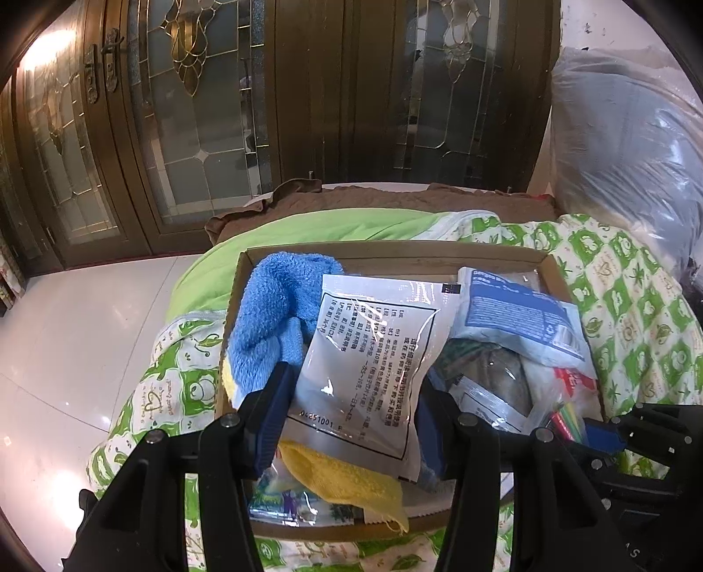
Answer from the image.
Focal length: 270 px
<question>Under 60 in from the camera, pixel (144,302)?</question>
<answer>yes</answer>
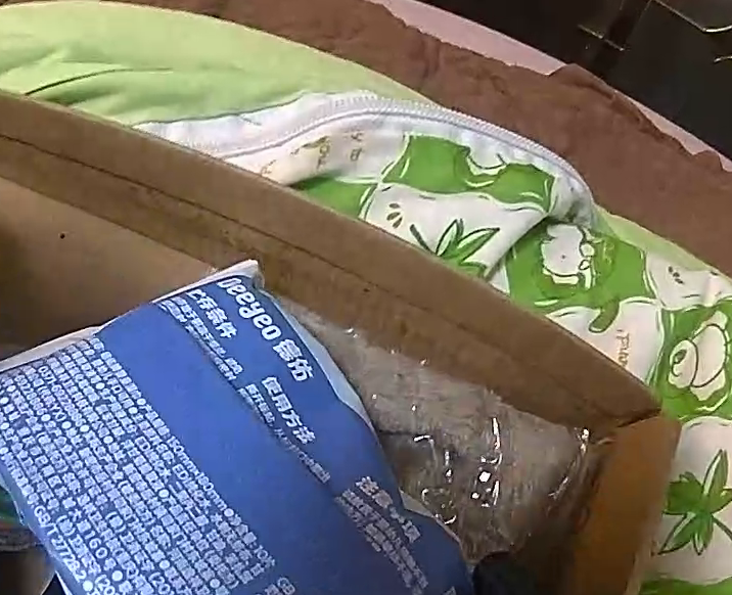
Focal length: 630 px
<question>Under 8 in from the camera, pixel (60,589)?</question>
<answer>yes</answer>
